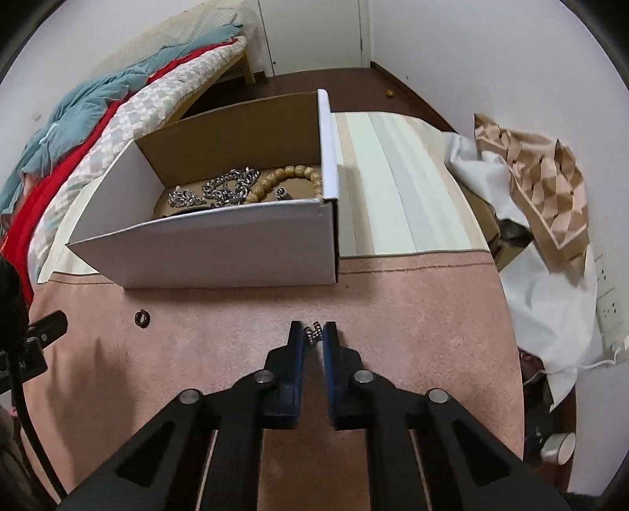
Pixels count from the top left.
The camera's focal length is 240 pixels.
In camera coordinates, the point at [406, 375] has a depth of 114 mm.
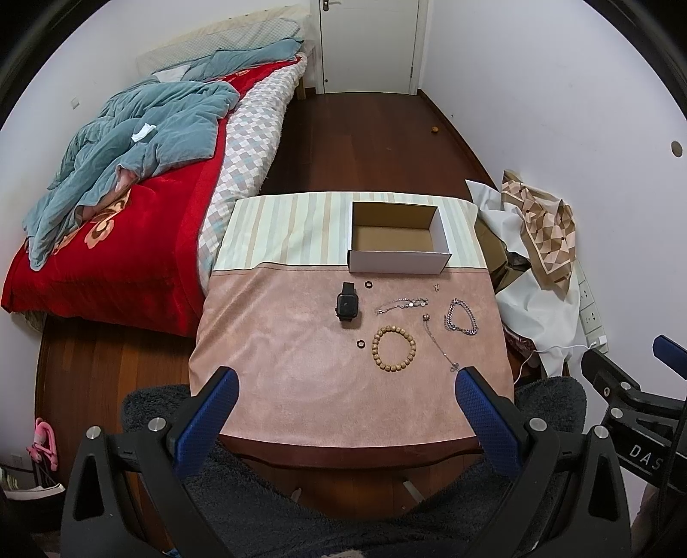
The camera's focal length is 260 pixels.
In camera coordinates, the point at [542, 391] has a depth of 341 mm.
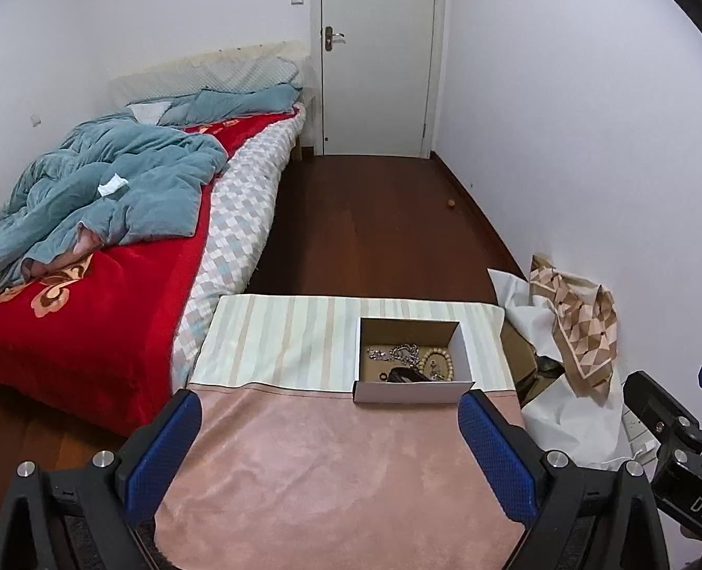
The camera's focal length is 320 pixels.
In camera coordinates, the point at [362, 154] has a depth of 2424 mm.
